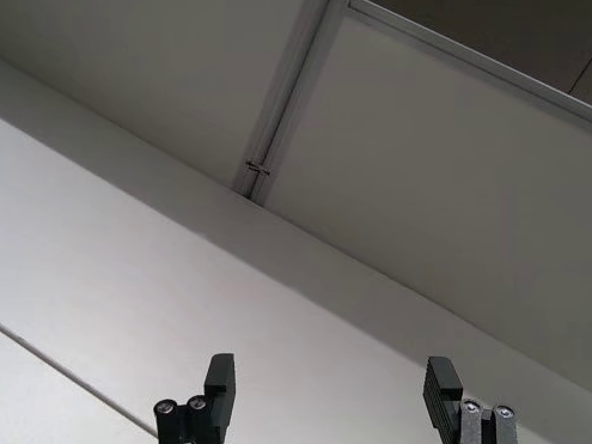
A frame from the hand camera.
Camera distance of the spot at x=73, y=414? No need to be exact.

36 centimeters

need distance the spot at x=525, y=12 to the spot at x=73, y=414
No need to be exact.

225 centimeters

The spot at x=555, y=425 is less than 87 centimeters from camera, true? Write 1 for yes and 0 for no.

1

